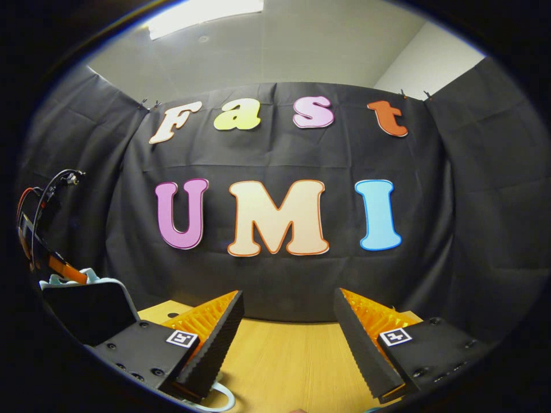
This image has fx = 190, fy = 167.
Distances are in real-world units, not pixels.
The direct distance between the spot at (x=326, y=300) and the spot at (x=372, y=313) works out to 586 mm.
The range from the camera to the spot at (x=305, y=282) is 599 mm.
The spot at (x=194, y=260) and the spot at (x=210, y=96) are 988 mm apart.
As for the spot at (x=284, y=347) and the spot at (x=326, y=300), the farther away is the spot at (x=326, y=300).
